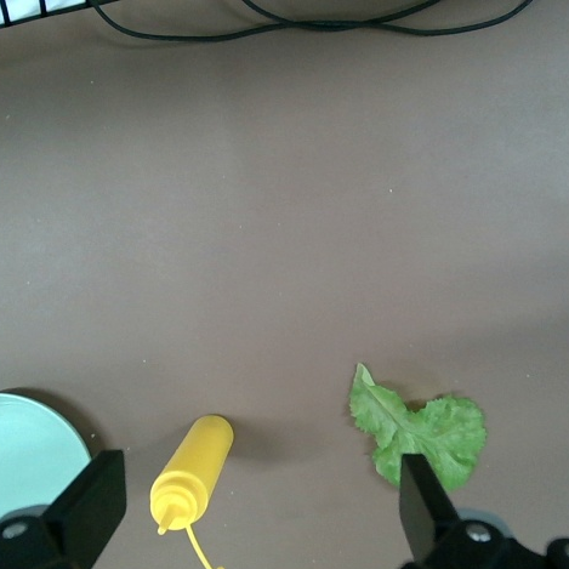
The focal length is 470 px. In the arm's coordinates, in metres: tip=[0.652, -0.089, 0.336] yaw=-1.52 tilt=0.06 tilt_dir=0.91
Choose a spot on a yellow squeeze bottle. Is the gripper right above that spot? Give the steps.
Yellow squeeze bottle: at (182, 488)
Where the gripper would land: (298, 324)
Error right in the picture ≈ -0.090 m
Error up in the picture ≈ -0.112 m
Picture right, in the arm's axes = (cos(yaw), sin(yaw)) = (cos(-1.52), sin(-1.52)) = (0.051, -0.999)
Picture up, in the arm's axes = (-sin(yaw), cos(yaw)) = (0.999, 0.051)
Move = error right · picture right + error up · picture up = -0.090 · (0.051, -0.999) + (-0.112) · (0.999, 0.051) = (-0.116, 0.084) m
New position = tip + move = (0.652, -0.089) + (-0.116, 0.084) = (0.536, -0.005) m
Length of the move = √((-0.116)² + 0.084²) = 0.143 m
Lined up (within 0.02 m)? 0.143 ≥ 0.02, so no
